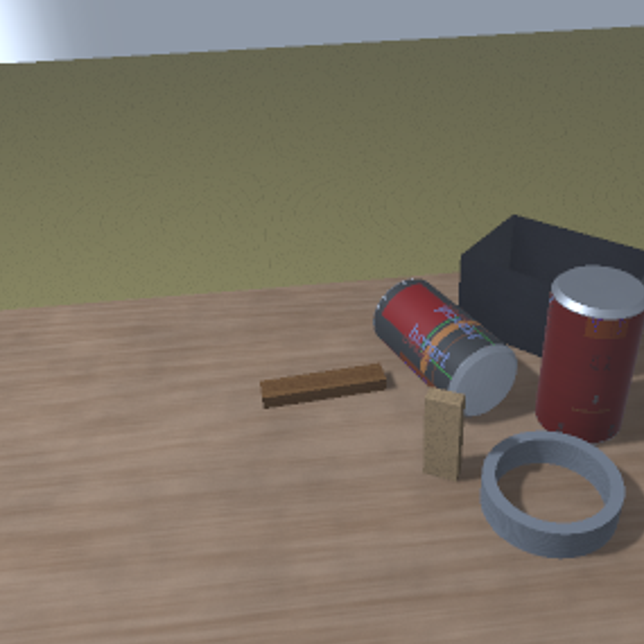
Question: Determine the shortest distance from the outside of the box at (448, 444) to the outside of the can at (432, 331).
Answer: 0.039 m

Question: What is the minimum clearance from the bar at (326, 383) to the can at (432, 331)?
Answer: 0.014 m

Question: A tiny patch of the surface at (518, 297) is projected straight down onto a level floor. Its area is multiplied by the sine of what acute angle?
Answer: 0 deg

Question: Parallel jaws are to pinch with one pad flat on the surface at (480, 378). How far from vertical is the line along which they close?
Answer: 90 deg

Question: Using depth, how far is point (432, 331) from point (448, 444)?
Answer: 0.103 m

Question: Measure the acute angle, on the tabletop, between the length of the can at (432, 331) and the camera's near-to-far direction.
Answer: 24 deg

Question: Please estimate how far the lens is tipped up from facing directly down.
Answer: 56 deg

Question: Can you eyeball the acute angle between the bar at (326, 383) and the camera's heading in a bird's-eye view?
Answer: 84 deg

